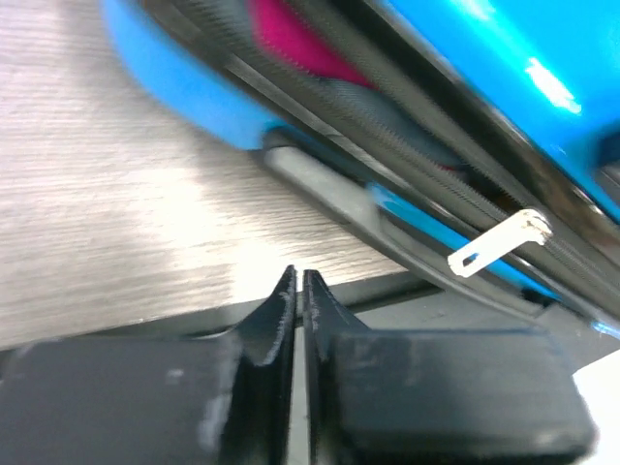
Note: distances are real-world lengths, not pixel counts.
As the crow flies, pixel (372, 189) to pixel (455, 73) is 47mm.
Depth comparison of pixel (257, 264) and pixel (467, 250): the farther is pixel (257, 264).
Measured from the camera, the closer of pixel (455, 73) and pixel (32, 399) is pixel (32, 399).
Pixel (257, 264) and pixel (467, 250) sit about 123mm from each other.
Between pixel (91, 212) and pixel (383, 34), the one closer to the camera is pixel (383, 34).
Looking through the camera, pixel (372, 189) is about 142mm away.
